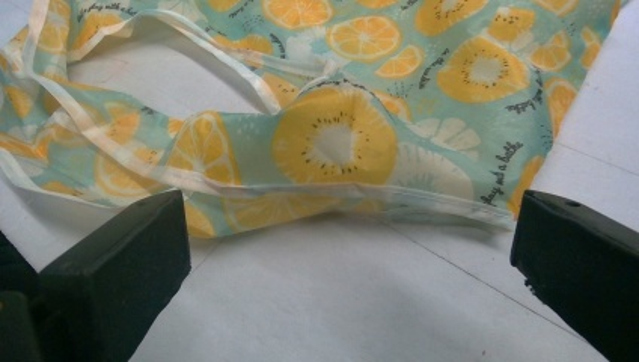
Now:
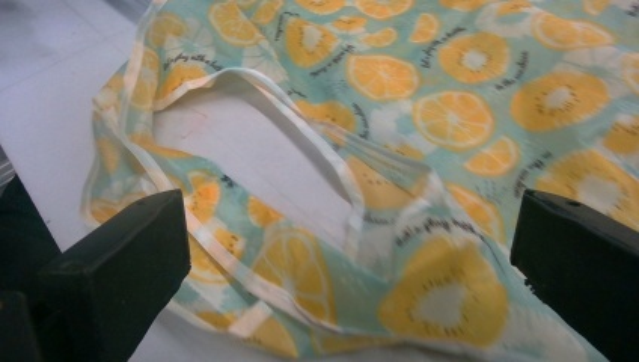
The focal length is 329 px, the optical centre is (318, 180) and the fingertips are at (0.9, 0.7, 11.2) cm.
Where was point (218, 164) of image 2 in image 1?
[138, 98]
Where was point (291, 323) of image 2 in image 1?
[206, 204]
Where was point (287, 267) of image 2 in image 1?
[195, 148]
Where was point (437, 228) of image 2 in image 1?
[328, 84]
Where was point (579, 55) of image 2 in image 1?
out of view
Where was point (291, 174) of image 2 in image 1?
[212, 98]
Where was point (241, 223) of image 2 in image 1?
[161, 141]
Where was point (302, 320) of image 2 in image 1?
[212, 193]
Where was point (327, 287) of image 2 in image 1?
[227, 146]
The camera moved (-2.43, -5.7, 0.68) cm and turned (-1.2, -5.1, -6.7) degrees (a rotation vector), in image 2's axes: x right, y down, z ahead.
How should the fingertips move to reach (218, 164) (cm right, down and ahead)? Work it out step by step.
Same point in image 1: (138, 98)
Lens distortion: small
Corrected for the turn = (138, 98) rotated by (1.2, 5.1, 6.7) degrees = (184, 76)
Parallax in y = 76 - 164 = -88 px
Pixels from centre = 76 - 180 = -104 px
Depth = (focal length · move down - pixels from centre · move ahead) / parallax = (329 · (-5.7) - (-104) · 0.68) / (-88) = (-1875.3 - (-70.72)) / (-88) = -1804.58 / (-88) = 20.5 cm
Right of the camera = (x - centre x) · depth / focal length = (218 - 318) · 20.5 / 329 = -6.2 cm
Down from the camera = (y - centre y) · depth / focal length = (164 - 180) · 20.5 / 329 = -1.0 cm
From the fingertips = (right, down, depth) - fingertips = (-6.2, -1.0, 20.5) - (0.9, 0.7, 11.2) = (-7.1, -1.7, 9.3) cm
Between the fingers? no
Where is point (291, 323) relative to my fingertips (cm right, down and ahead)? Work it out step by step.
Same point in image 1: (206, 204)
Lens distortion: small
Corrected for the turn = (206, 204) rotated by (1.2, 5.1, 6.7) degrees = (236, 185)
Parallax in y = 185 - 323 = -138 px
Pixels from centre = 185 - 180 = 5 px
Depth = (focal length · move down - pixels from centre · move ahead) / parallax = (329 · (-5.7) - 5 · 0.68) / (-138) = (-1875.3 - 3.4) / (-138) = -1878.7 / (-138) = 13.6 cm
Right of the camera = (x - centre x) · depth / focal length = (291 - 318) · 13.6 / 329 = -1.1 cm
Down from the camera = (y - centre y) · depth / focal length = (323 - 180) · 13.6 / 329 = 5.9 cm
From the fingertips = (right, down, depth) - fingertips = (-1.1, 5.9, 13.6) - (0.9, 0.7, 11.2) = (-2.0, 5.2, 2.4) cm
Between the fingers? no
